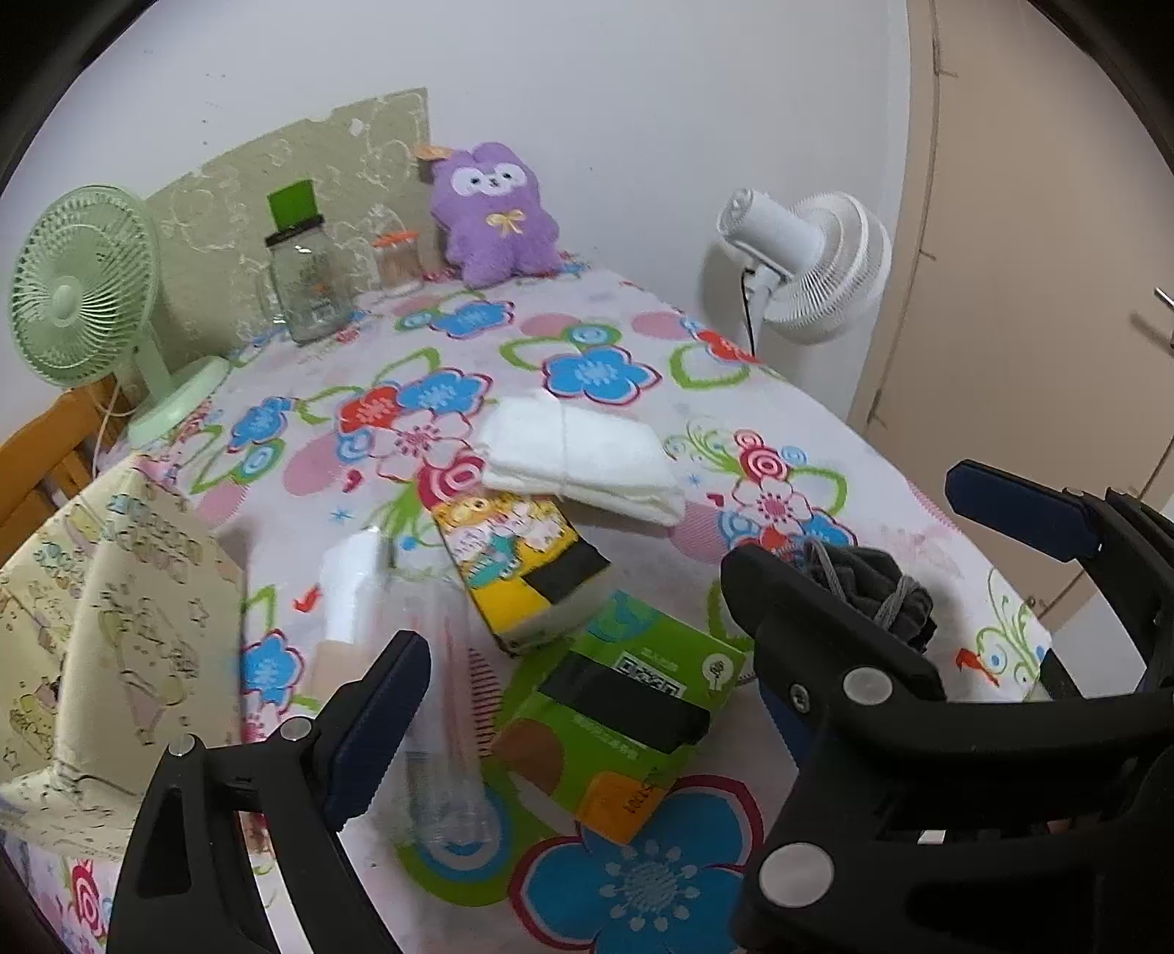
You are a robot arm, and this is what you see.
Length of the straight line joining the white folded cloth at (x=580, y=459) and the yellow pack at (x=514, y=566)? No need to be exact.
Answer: roughly 51 mm
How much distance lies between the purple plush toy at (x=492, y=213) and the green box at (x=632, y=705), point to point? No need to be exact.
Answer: roughly 507 mm
